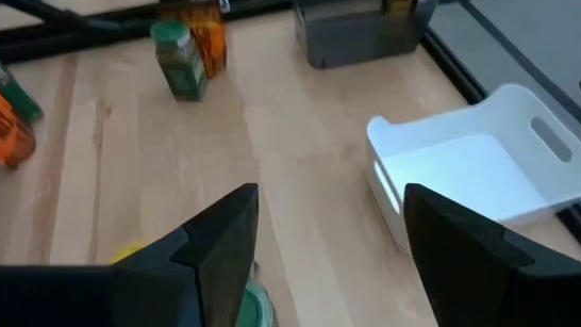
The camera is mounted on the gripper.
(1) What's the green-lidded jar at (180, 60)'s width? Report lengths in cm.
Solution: About 5.1 cm.
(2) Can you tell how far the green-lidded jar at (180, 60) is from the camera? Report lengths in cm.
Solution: 42.8 cm or so.
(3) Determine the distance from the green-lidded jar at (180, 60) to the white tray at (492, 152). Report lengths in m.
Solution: ~0.399 m
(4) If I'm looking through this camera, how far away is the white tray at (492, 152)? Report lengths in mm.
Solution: Somewhere near 416 mm.
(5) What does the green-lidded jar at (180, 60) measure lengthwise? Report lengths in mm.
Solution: Approximately 109 mm.
